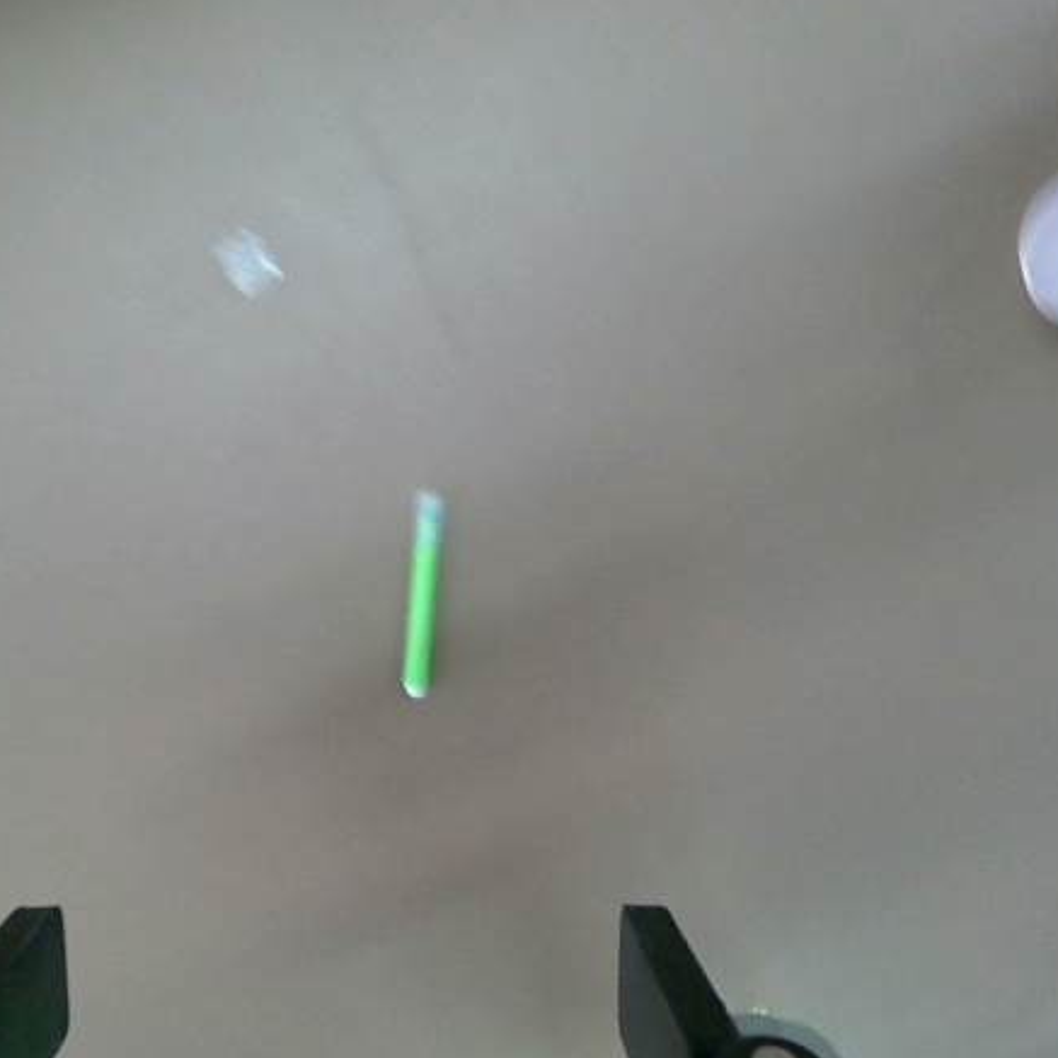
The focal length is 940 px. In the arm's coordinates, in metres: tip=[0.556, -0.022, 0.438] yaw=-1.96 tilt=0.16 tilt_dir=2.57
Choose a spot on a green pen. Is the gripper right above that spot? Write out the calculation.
Green pen: at (420, 591)
Going straight down, the gripper lands at: (408, 499)
Offset right in the image ~ 0.007 m
Offset up in the image ~ -0.059 m
Image right, in the arm's axes = (cos(yaw), sin(yaw)) = (cos(-1.96), sin(-1.96)) = (-0.379, -0.925)
Image up, in the arm's axes = (-sin(yaw), cos(yaw)) = (0.925, -0.379)
Move = offset right * image right + offset up * image up = 0.007 * (-0.379, -0.925) + (-0.059) * (0.925, -0.379) = (-0.057, 0.016) m
New position = tip + move = (0.556, -0.022) + (-0.057, 0.016) = (0.499, -0.006) m
Length of the move = sqrt((-0.057)**2 + 0.016**2) = 0.059 m
Lined up (within 0.02 m)? 0.059 >= 0.02, so no
